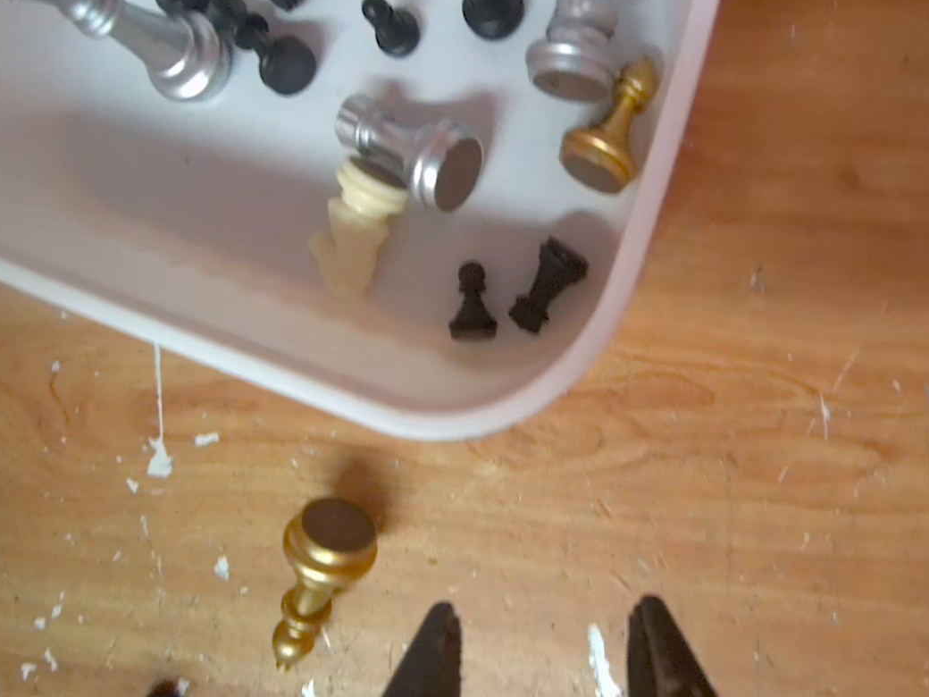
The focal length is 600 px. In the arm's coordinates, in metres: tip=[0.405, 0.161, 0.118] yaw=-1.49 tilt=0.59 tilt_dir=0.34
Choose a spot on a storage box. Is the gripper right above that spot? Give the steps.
Storage box: pixel (80, 204)
Spot straight below the gripper: (605, 492)
Error right in the picture ~ -0.203 m
Error up in the picture ~ 0.095 m
Picture right, in the arm's axes = (cos(yaw), sin(yaw)) = (cos(-1.49), sin(-1.49)) = (0.081, -0.997)
Picture up, in the arm's axes = (-sin(yaw), cos(yaw)) = (0.997, 0.081)
Move = error right * picture right + error up * picture up = -0.203 * (0.081, -0.997) + 0.095 * (0.997, 0.081) = (0.078, 0.210) m
New position = tip + move = (0.405, 0.161) + (0.078, 0.210) = (0.483, 0.371) m
Length of the move = sqrt(0.078**2 + 0.210**2) = 0.224 m
Lined up (within 0.02 m)? 0.224 >= 0.02, so no
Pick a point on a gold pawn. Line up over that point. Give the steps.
Gold pawn: pixel (614, 126)
Spot straight below the gripper: (605, 492)
Error right in the picture ~ 0.006 m
Error up in the picture ~ 0.106 m
Picture right, in the arm's axes = (cos(yaw), sin(yaw)) = (cos(-1.49), sin(-1.49)) = (0.081, -0.997)
Picture up, in the arm's axes = (-sin(yaw), cos(yaw)) = (0.997, 0.081)
Move = error right * picture right + error up * picture up = 0.006 * (0.081, -0.997) + 0.106 * (0.997, 0.081) = (0.106, 0.003) m
New position = tip + move = (0.405, 0.161) + (0.106, 0.003) = (0.511, 0.164) m
Length of the move = sqrt(0.106**2 + 0.003**2) = 0.106 m
Lined up before the move (within 0.02 m)? 0.106 >= 0.02, so no
